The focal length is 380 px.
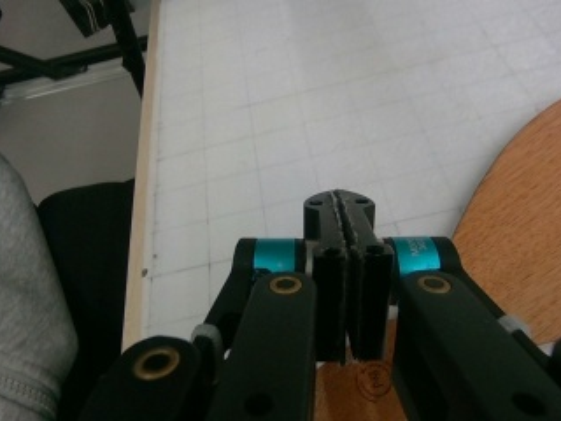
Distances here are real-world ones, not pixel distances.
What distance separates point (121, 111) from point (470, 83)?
1.271m

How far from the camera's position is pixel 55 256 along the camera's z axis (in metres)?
0.288

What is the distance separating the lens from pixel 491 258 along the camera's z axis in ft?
0.395

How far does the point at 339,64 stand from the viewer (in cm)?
18.9

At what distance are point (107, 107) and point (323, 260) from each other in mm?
1378

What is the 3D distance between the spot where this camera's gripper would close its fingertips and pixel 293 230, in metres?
0.036

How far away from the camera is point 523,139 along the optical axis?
13.9cm

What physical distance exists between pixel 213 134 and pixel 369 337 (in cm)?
13.4

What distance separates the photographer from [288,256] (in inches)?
3.02

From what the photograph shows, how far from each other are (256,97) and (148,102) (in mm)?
61

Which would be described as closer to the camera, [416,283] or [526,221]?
[416,283]

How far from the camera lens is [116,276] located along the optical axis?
276 millimetres

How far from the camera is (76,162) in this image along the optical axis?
116.5cm

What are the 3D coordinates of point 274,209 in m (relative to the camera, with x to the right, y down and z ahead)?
(-0.002, 0.000, 0.153)

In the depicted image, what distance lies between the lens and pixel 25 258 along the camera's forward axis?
25.7 cm

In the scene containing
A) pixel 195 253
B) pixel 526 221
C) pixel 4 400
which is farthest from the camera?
pixel 4 400

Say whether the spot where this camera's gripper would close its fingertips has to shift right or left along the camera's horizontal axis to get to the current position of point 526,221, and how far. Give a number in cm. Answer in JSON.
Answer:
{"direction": "right", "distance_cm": 6.9}

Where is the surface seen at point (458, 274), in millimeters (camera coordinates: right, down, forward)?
(33, 12, 70)

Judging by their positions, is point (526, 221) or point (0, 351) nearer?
point (526, 221)

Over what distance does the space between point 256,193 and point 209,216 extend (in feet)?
0.071

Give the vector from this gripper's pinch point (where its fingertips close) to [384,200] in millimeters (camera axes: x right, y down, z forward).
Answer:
(26, -10, 33)

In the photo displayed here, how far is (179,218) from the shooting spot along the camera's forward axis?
6.34 inches

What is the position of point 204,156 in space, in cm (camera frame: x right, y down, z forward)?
(-3.5, -2.4, 17.6)

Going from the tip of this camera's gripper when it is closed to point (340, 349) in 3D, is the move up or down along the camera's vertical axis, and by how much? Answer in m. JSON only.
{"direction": "down", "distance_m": 0.021}

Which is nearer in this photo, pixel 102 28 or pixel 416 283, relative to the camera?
pixel 416 283

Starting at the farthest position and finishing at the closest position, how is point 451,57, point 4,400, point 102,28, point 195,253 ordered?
point 102,28 → point 4,400 → point 451,57 → point 195,253

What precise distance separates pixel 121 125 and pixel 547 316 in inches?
50.62
